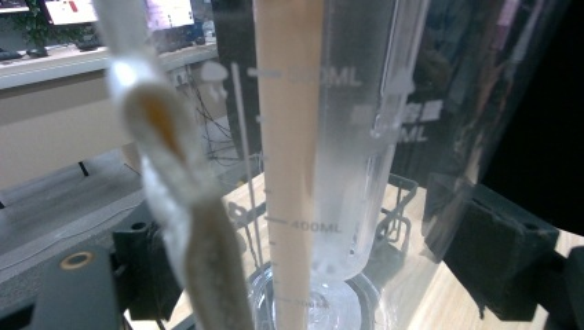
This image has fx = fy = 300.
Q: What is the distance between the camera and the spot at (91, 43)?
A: 4.6 ft
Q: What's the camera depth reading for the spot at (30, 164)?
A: 4.0 ft
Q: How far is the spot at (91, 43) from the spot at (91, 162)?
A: 3.0 ft
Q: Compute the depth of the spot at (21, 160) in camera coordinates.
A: 3.9 ft
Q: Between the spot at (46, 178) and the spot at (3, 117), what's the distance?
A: 3.0 ft
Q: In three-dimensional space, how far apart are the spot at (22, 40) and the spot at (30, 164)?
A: 8.0 ft
